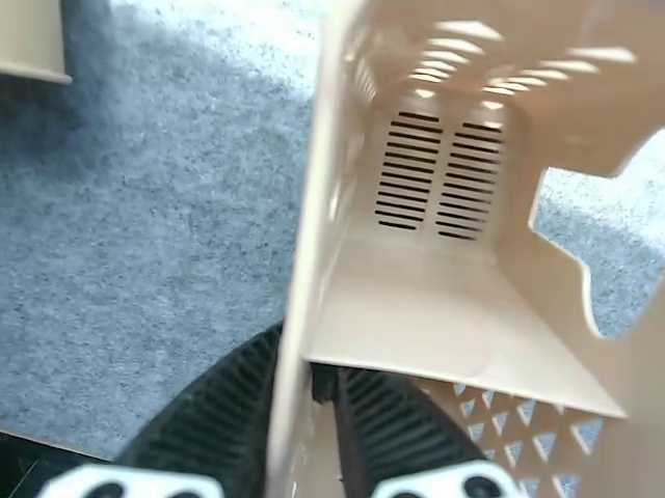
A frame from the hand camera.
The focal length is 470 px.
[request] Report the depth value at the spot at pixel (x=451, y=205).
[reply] 8.0 inches or so.
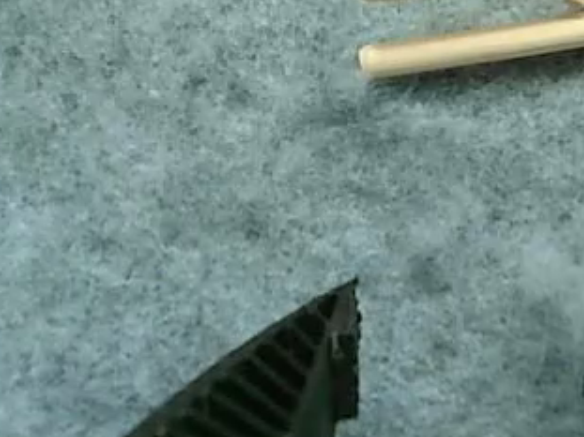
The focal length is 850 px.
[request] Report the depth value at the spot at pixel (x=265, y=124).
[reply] 7.5 inches or so.
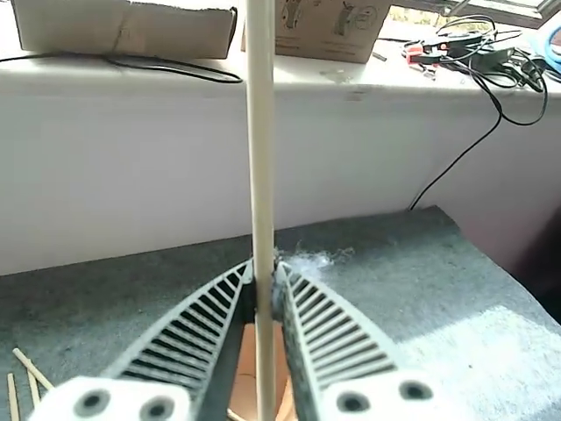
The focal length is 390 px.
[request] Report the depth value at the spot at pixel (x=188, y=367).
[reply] 3.5 inches or so.
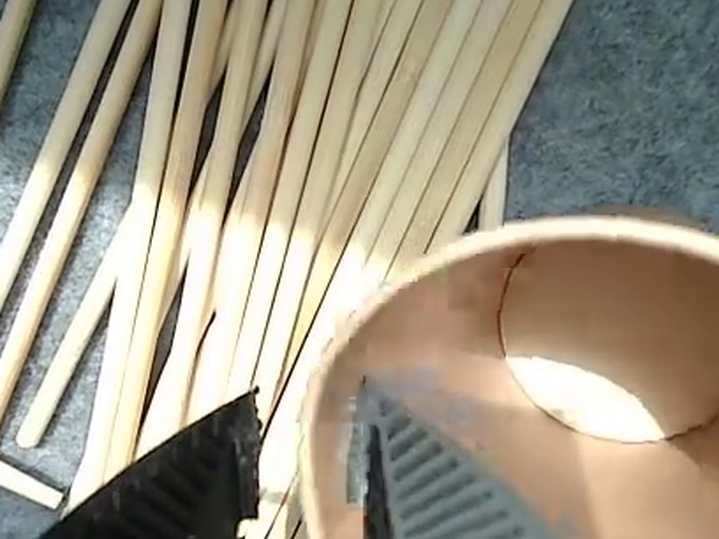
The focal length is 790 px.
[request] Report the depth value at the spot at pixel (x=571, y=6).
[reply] 8.3 inches or so.
